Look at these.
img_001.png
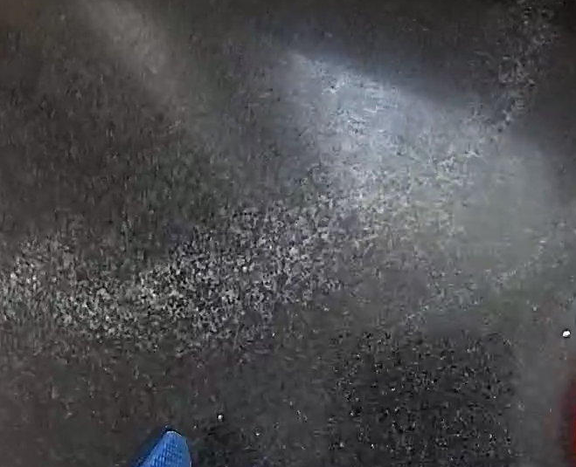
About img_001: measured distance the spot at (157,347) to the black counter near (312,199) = 5.4 cm
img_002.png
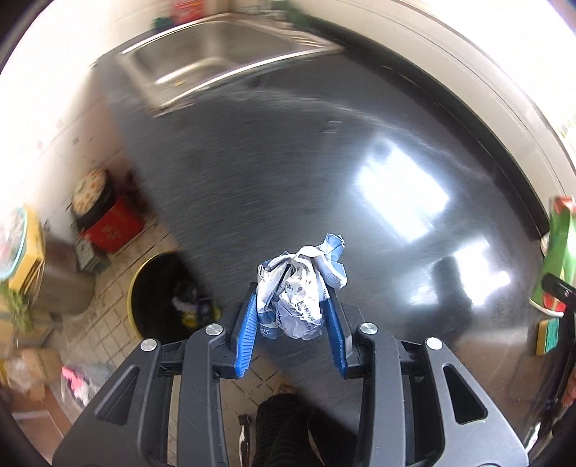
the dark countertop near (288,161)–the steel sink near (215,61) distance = 63.5 cm
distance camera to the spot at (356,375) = 6.5 cm
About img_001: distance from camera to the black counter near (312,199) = 13.3 cm
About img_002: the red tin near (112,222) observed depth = 72.7 cm
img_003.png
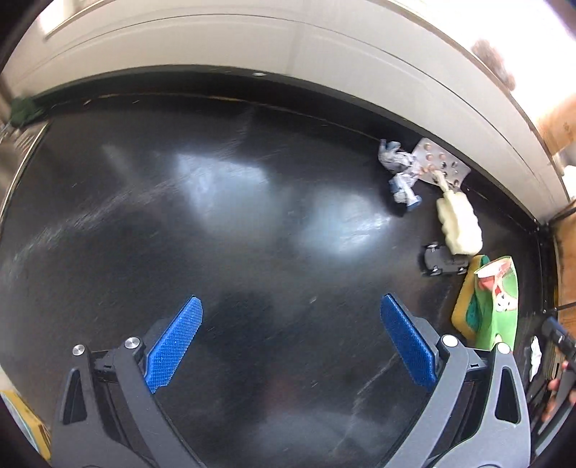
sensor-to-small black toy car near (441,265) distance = 21.4 cm
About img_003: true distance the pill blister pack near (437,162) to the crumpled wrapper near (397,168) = 10.3 cm
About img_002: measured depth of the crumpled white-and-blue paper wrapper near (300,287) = 9.8 cm
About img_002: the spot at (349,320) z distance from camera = 8.4 cm
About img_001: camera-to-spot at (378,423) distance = 11.6 cm
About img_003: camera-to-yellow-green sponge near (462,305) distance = 19.0 cm
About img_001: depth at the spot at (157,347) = 13.1 cm
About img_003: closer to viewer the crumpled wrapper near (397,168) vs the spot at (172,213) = The spot at (172,213)
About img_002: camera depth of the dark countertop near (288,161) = 20.9 cm
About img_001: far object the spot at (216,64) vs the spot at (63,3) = The spot at (63,3)
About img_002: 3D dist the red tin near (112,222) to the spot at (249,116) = 87.6 cm
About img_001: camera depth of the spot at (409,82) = 13.7 cm
